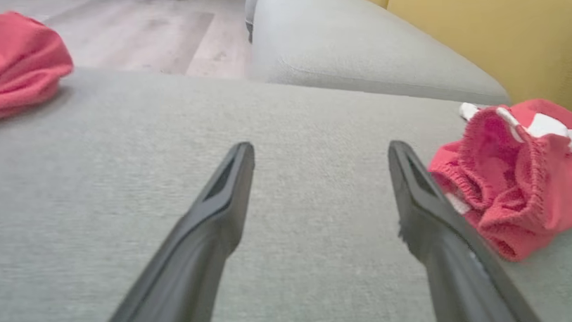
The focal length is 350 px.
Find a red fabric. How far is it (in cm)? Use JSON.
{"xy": [532, 188], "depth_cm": 21.4}
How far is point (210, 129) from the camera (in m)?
0.32
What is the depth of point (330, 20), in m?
0.94
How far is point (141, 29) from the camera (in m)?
1.72
